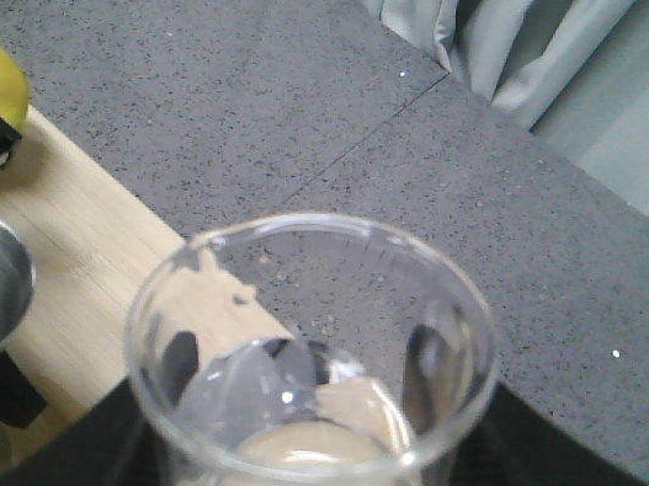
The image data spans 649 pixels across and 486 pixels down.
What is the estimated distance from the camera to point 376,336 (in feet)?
0.446

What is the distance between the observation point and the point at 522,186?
469 millimetres

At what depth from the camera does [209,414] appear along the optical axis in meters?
0.101

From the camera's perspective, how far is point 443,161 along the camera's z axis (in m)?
0.451

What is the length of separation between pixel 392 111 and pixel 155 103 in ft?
0.604

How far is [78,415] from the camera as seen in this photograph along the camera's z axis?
23.7cm

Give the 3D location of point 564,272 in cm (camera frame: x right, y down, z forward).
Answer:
(16.5, 2.0, 42.4)

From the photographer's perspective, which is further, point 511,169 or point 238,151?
point 511,169

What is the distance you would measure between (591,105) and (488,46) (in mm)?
102

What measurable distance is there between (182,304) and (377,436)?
0.049 meters

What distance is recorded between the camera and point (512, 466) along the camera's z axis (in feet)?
0.236

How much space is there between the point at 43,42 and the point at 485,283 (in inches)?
12.60

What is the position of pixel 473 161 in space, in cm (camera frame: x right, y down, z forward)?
(11.4, -6.3, 46.5)

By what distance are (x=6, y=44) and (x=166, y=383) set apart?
1.146ft

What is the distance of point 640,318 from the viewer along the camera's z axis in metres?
0.424

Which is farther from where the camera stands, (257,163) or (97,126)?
(257,163)

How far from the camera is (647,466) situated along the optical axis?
0.348 m

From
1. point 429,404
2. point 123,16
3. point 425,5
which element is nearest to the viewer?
point 429,404

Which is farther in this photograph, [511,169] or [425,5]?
[425,5]

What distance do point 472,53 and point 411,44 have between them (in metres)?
0.056

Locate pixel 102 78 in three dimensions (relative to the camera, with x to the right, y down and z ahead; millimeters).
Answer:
(-140, -104, 374)

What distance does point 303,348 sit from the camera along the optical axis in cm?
13.5

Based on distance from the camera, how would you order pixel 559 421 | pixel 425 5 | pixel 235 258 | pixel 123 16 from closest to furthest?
pixel 235 258 → pixel 559 421 → pixel 123 16 → pixel 425 5
